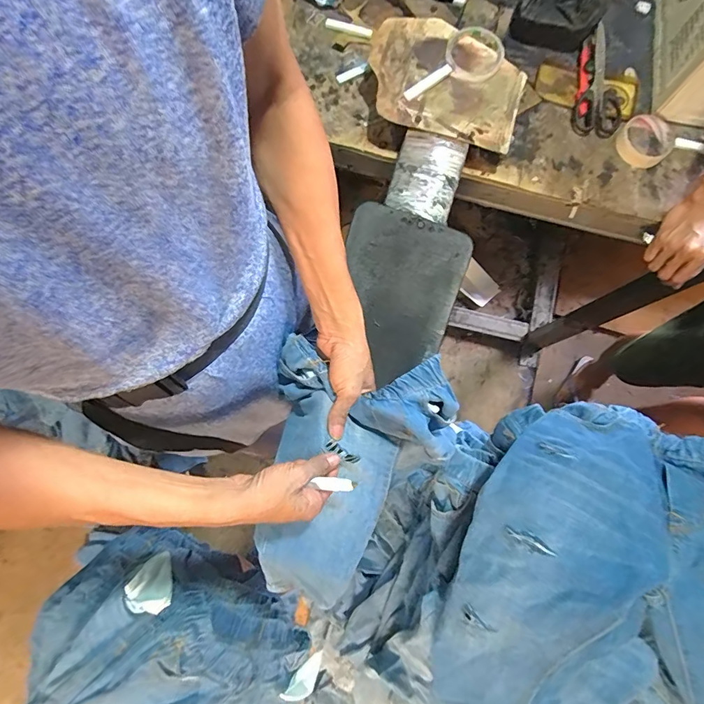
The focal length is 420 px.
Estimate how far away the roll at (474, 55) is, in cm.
63.0
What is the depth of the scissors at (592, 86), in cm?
67.1
